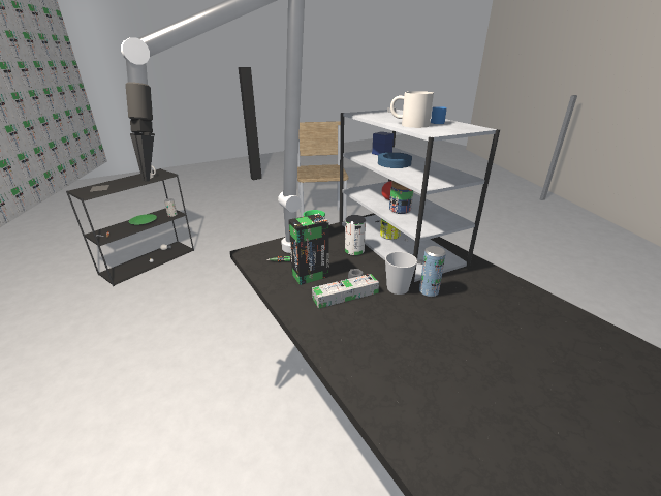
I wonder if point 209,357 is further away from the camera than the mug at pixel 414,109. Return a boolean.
True

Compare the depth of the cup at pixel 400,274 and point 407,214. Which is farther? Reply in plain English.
Farther: point 407,214

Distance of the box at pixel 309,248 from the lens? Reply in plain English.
Its depth is about 96.8 centimeters.

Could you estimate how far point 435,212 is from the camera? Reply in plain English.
111.1 centimeters from the camera.

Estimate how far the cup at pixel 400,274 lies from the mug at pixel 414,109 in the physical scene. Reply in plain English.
Around 43.3 centimeters, point to point.

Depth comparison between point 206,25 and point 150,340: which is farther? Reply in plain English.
My answer is point 150,340.

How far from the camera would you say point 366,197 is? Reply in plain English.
Roughly 122.6 centimeters.

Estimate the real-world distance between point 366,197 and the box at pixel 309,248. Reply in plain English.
Somewhere around 36.3 centimeters.

